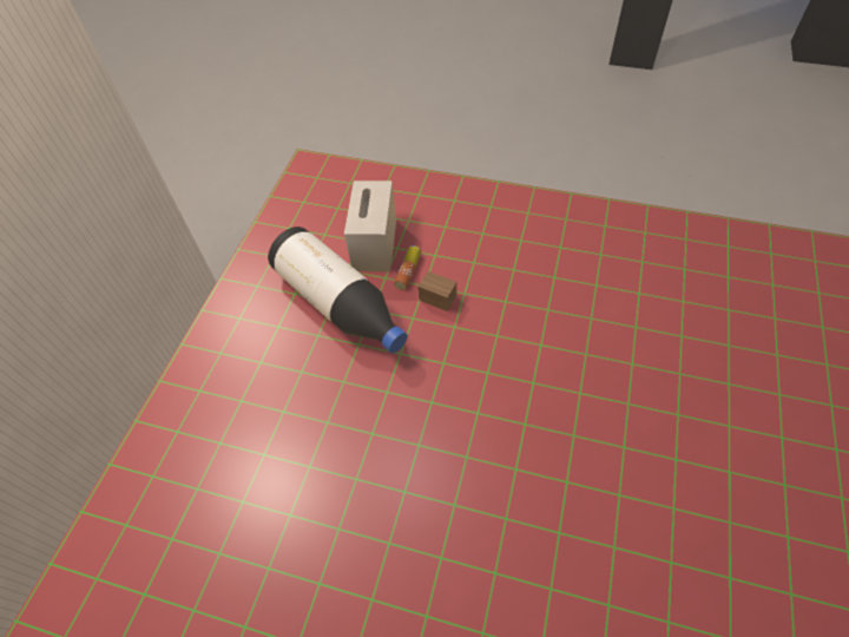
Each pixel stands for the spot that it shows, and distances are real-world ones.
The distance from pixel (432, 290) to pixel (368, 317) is 98 mm.
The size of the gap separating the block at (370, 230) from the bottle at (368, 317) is 14 mm.
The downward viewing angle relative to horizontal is 55 deg.
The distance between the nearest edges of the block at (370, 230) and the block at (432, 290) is 58 mm.
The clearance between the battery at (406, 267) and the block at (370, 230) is 15 mm.
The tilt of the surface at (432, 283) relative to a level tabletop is 1 deg.
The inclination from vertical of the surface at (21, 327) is 0 deg.
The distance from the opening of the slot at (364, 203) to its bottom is 23 mm.
